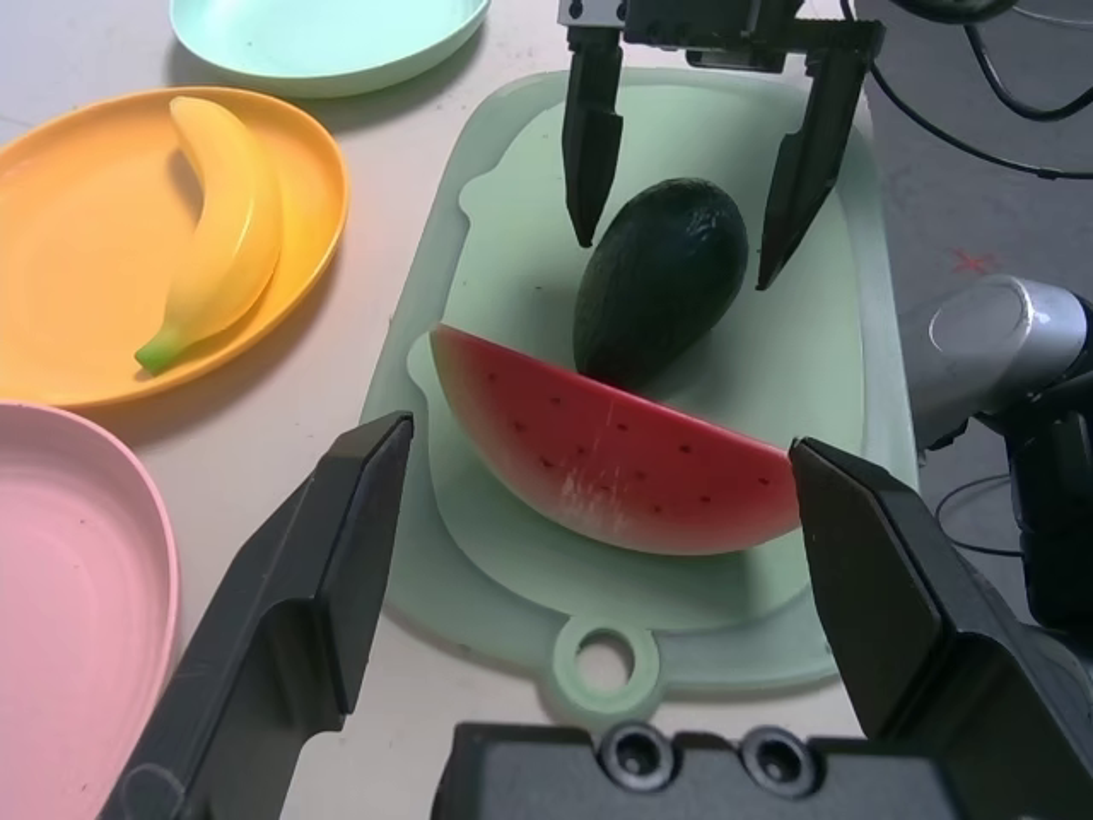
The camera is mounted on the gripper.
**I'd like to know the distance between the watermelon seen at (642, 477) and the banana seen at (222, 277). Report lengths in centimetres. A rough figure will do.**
Roughly 20 centimetres.

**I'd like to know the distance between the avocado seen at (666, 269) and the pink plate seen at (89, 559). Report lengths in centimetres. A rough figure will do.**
Roughly 23 centimetres.

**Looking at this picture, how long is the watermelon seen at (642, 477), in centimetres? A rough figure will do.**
Roughly 11 centimetres.

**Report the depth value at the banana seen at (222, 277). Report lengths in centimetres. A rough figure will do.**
Roughly 28 centimetres.

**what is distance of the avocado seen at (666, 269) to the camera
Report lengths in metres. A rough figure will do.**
Roughly 0.24 metres.

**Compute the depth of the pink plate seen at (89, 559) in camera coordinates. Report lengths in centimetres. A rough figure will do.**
Roughly 24 centimetres.

